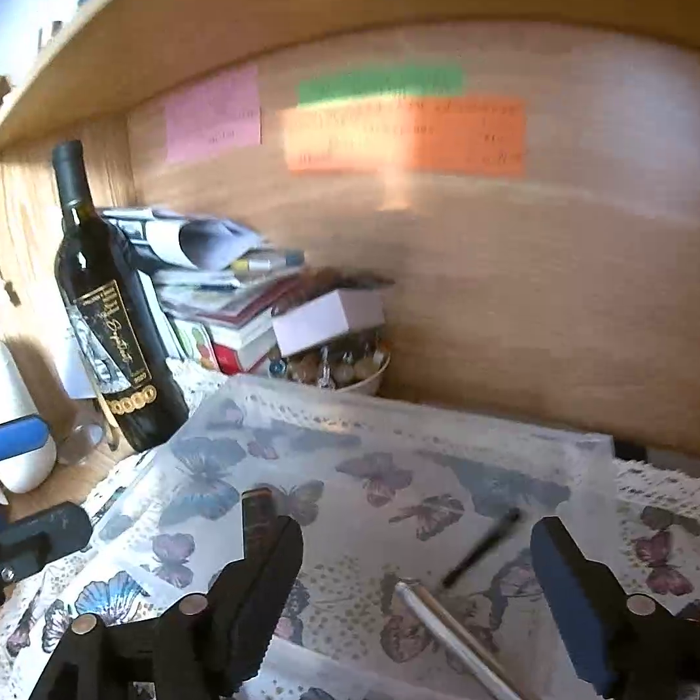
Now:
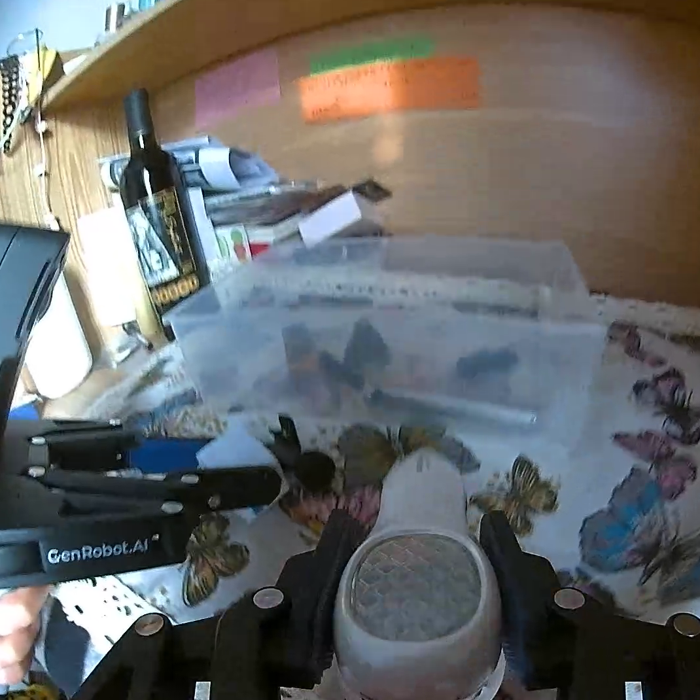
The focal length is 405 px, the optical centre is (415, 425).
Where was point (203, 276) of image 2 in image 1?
[161, 381]
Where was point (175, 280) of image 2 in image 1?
[127, 392]
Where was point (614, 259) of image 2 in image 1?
[663, 398]
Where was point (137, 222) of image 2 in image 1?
[76, 323]
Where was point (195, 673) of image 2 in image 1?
on the gripper
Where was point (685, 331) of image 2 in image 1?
out of view
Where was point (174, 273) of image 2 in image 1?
[125, 384]
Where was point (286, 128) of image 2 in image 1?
[268, 177]
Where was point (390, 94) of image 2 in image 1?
[400, 145]
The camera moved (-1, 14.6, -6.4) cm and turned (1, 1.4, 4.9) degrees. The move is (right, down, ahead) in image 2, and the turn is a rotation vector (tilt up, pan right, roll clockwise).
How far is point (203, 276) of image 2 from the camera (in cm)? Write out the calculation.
Same point in image 1: (161, 381)
Lens distortion: too large to triangulate
Depth by eye ≈ 37.1 cm
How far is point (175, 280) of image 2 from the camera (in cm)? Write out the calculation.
Same point in image 1: (127, 392)
Lens distortion: too large to triangulate
Depth by eye ≈ 34.1 cm
